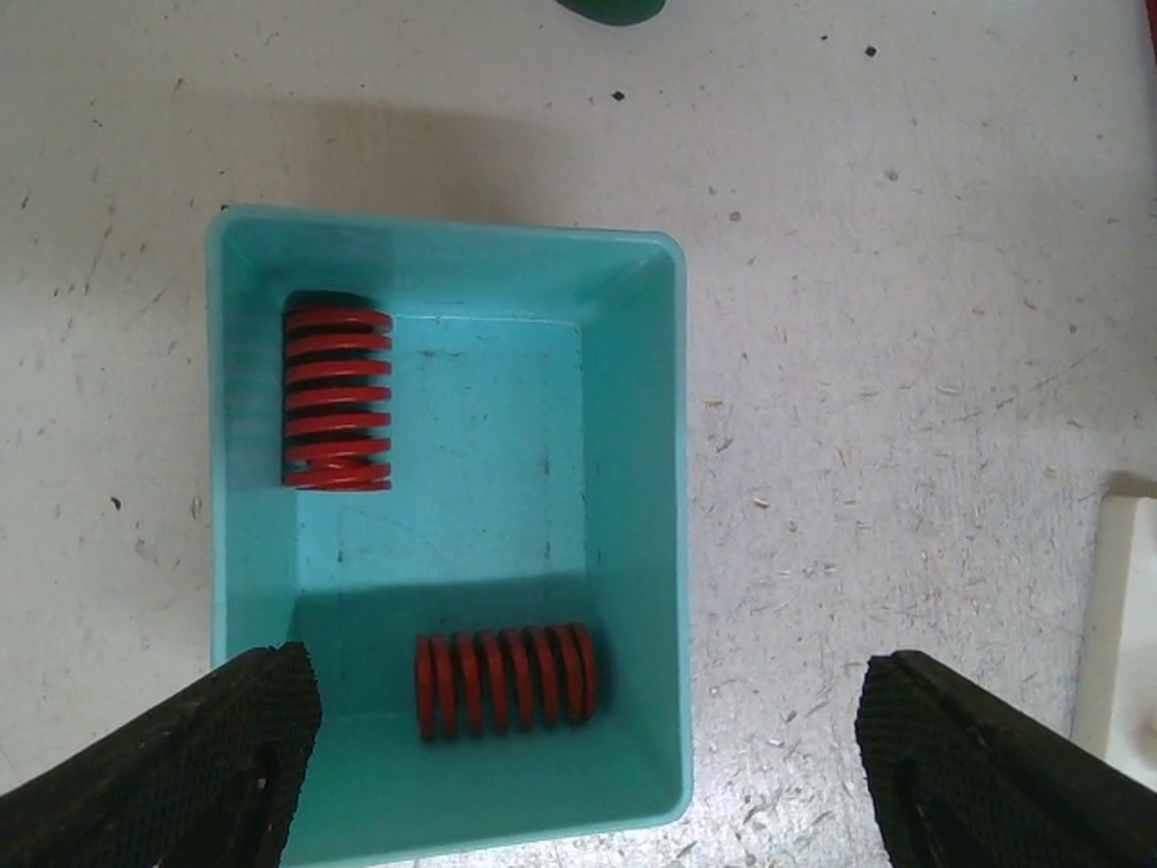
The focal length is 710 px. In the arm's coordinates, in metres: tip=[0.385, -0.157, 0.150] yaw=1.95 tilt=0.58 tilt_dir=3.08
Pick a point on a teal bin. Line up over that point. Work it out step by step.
Teal bin: at (633, 543)
Spot straight below the gripper: (485, 576)
Error right in the picture ≈ 0.036 m
Error up in the picture ≈ 0.012 m
Picture right, in the arm's axes = (cos(yaw), sin(yaw)) = (cos(1.95), sin(1.95)) = (-0.370, 0.929)
Picture up, in the arm's axes = (-sin(yaw), cos(yaw)) = (-0.929, -0.370)
Move = error right × picture right + error up × picture up = 0.036 × (-0.370, 0.929) + 0.012 × (-0.929, -0.370) = (-0.024, 0.029) m
Target = tip + move = (0.385, -0.157) + (-0.024, 0.029) = (0.361, -0.128) m
Length of the move = √((-0.024)² + 0.029²) = 0.038 m
Lined up before moving (within 0.02 m)? 0.038 ≥ 0.02, so no
